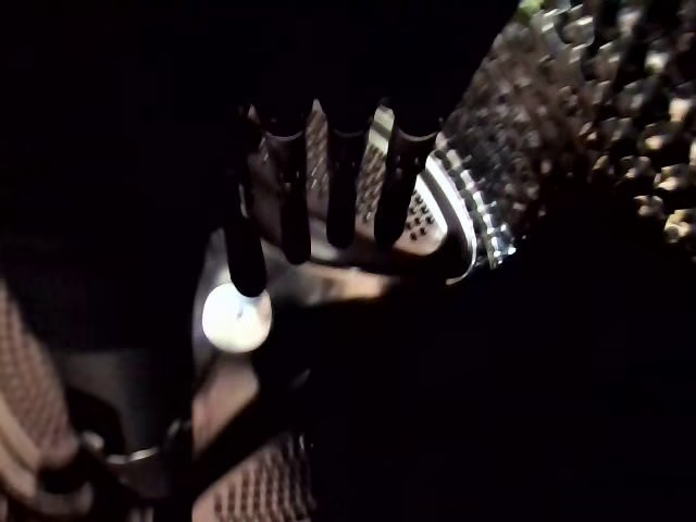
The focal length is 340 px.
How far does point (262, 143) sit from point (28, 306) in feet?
0.24

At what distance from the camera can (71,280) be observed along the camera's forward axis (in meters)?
0.09

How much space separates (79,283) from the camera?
0.09m

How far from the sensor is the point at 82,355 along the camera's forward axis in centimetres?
9.2

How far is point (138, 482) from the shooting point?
0.10 metres

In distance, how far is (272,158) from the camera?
0.10 meters

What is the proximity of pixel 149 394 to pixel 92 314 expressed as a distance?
26mm

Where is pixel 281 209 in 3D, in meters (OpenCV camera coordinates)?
(-0.020, -0.024, 0.116)

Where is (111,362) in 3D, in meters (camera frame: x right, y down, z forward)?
(-0.060, 0.021, 0.089)

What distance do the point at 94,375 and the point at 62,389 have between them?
0.060 feet

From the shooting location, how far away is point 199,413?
170 mm

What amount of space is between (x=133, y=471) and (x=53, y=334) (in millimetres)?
47

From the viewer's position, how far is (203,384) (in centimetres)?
17.7

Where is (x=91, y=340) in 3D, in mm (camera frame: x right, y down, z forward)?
(-67, 16, 92)

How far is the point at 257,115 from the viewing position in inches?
3.02

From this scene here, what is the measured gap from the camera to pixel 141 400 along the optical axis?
0.09 m

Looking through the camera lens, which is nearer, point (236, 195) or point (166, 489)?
point (236, 195)
